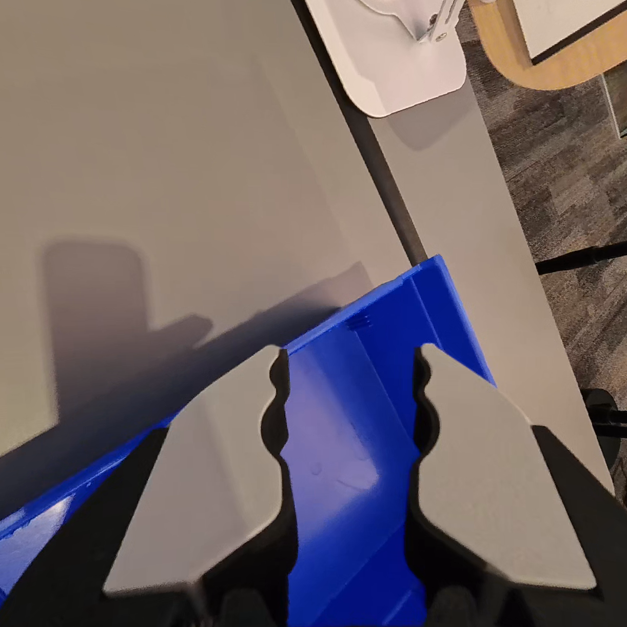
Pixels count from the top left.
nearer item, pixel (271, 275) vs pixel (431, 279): Pixel (431, 279)
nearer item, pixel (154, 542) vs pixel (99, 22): Pixel (154, 542)
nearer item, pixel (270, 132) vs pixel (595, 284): Pixel (270, 132)
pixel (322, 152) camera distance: 34 cm
